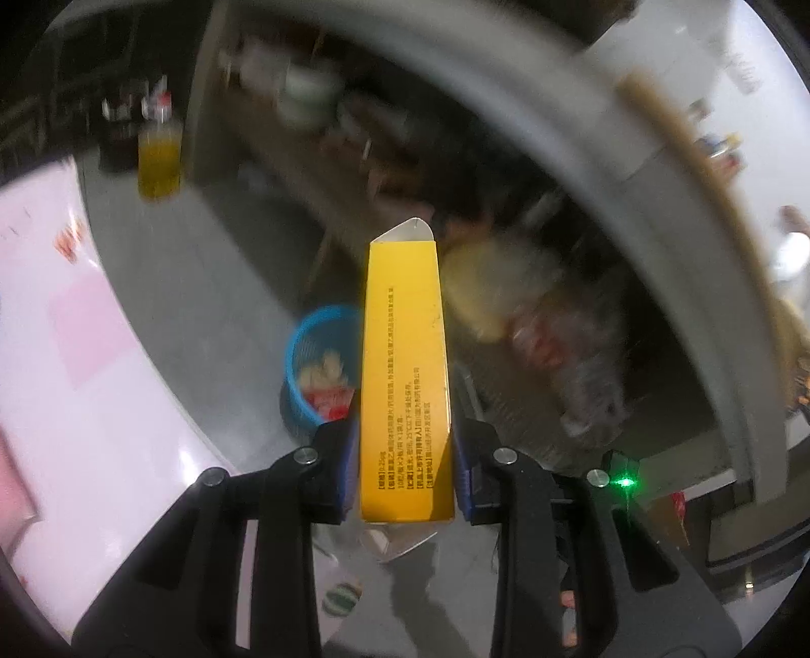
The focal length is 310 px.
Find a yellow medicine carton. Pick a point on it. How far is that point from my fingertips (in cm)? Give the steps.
Where the fingertips would meet: pixel (406, 403), depth ≈ 13.1 cm
Yellow medicine carton: pixel (406, 451), depth ≈ 9.2 cm
Ahead = object depth - fingertip depth = 9.2 - 13.1 = -3.9 cm
Right of the fingertips ≈ 0.0 cm
Down from the fingertips ≈ 0.6 cm
Straight-line distance = sqrt(ahead^2 + right^2 + down^2) = sqrt((-3.9)^2 + 0.0^2 + 0.6^2) = 3.9 cm
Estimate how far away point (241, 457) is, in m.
0.547
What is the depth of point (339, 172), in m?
0.596
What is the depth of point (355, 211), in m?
0.553
